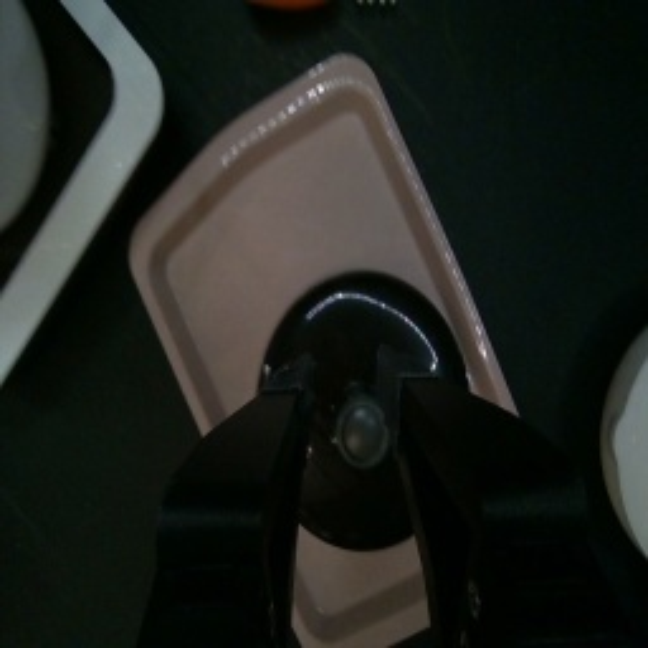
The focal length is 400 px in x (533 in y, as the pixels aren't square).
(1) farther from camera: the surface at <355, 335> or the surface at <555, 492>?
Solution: surface at <355, 335>
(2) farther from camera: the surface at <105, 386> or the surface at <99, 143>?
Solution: surface at <105, 386>
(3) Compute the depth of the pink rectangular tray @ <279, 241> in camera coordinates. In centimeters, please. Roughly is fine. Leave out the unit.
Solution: 21
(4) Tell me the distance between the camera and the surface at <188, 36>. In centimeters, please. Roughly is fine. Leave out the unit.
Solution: 21
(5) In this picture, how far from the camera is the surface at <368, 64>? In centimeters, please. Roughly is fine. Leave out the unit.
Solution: 20
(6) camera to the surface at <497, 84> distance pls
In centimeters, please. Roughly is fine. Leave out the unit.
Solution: 20
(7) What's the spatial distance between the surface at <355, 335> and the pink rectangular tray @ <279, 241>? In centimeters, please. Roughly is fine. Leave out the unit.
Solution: 6
